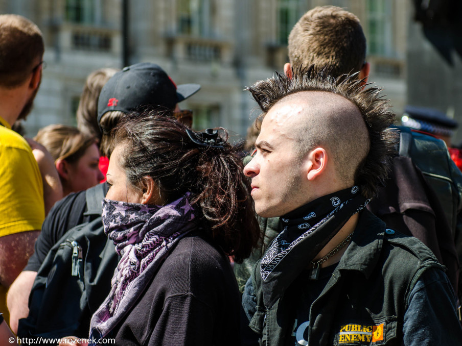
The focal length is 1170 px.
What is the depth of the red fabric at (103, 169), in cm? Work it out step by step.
Opposite edges: (104, 156), (101, 183)
Actual size ≈ 13.0 cm
Size in the image = sqrt((104 - 101)^2 + (183 - 156)^2) = 27 px
Depth = focal length * actual size / size in the image = 1170 * 13.0 / 27 = 563.3 cm
